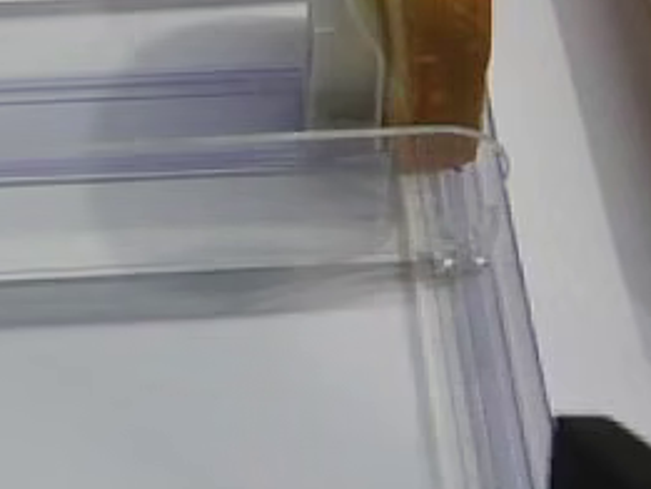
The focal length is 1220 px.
- Tell me which of the spot at [594, 200] and the spot at [268, 462] sits nearer to the lens.
- the spot at [268, 462]
- How do the spot at [355, 53] and the spot at [31, 43] compare, which is closer to the camera?
- the spot at [355, 53]
- Checking: how far is the spot at [23, 11] from my camera right now, in mm?
- 406 millimetres
- What's the range from the camera to the spot at [597, 185], in mm?
- 376 millimetres
- Compute the depth of the spot at [377, 28] in camera coordinates. Give it in mm.
- 319 millimetres
- For the log: distance between the spot at [377, 28] and the spot at [597, 185], in mm?
- 96 millimetres
